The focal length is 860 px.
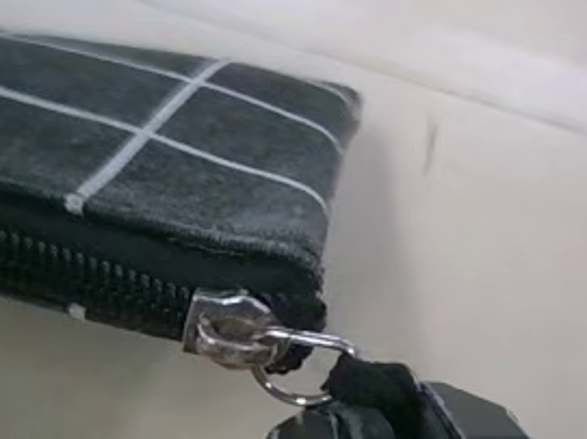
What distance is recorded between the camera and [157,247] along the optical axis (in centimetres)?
10.4

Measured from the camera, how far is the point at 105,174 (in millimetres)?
118

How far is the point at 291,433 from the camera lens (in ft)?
0.248

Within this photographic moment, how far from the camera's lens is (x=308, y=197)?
132 millimetres

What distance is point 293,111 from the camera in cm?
16.8

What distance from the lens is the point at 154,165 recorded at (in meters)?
0.128
